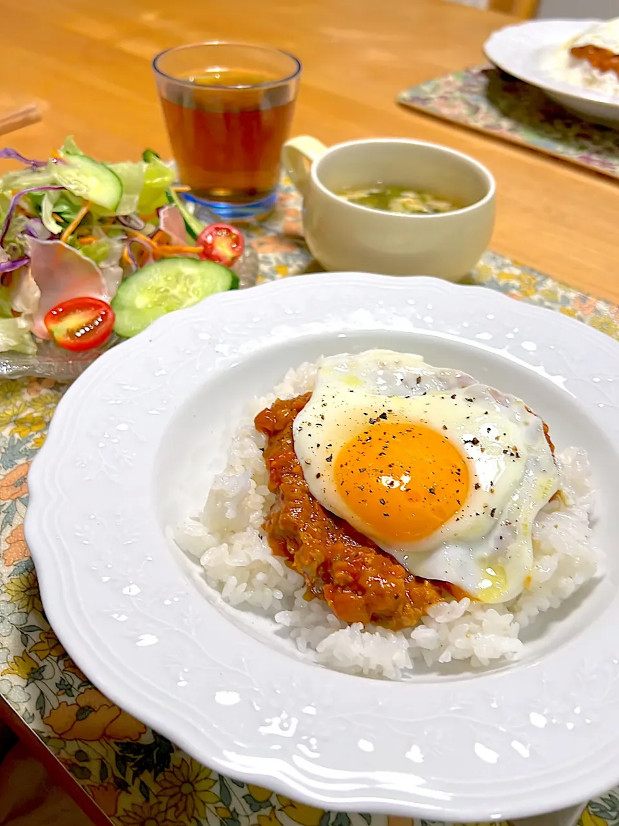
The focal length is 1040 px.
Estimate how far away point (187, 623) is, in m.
0.360
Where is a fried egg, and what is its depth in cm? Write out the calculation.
Pixel: (429, 466)
Edge pixels: (318, 380), (530, 548)
Size in pixels = √((530 - 318)² + (548 - 380)²) = 270 px
Real size ≈ 10.8 cm
Depth = focal length × real size / size in pixels = 1040 × 10.8 / 270 = 41.6 cm
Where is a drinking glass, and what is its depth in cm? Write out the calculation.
Pixel: (229, 121)
Edge pixels: (218, 42), (240, 219)
Size in pixels = √((240 - 218)² + (219 - 42)²) = 178 px
Real size ≈ 10.0 cm
Depth = focal length × real size / size in pixels = 1040 × 10.0 / 178 = 58.4 cm
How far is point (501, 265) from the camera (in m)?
0.568
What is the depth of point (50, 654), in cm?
38.5
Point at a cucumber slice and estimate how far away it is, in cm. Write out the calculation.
Pixel: (166, 291)
Edge pixels: (115, 312), (227, 268)
Size in pixels = √((227 - 115)² + (312 - 268)²) = 120 px
Real size ≈ 5.9 cm
Depth = focal length × real size / size in pixels = 1040 × 5.9 / 120 = 51.1 cm
